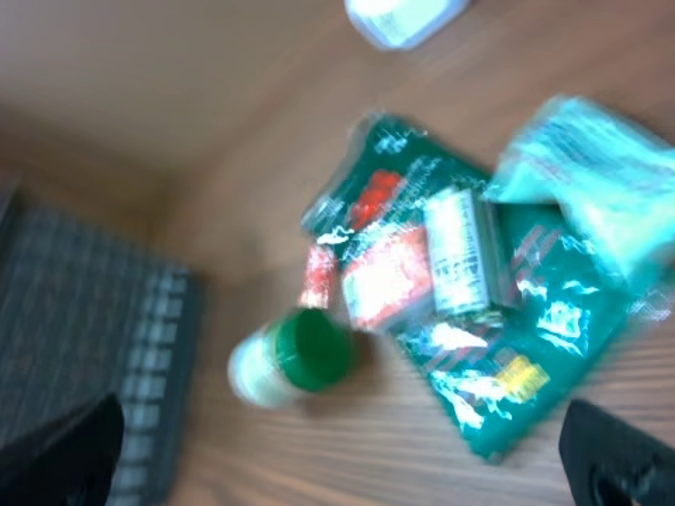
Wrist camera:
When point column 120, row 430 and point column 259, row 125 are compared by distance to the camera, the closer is point column 120, row 430.
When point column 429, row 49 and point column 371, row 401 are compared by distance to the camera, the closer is point column 371, row 401.
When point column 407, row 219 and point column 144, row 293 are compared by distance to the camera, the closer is point column 407, row 219.
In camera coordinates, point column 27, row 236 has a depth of 532 mm.
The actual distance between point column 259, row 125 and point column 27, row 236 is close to 357 mm.
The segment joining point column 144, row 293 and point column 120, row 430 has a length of 557 mm.
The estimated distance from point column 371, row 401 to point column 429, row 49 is 325 mm.
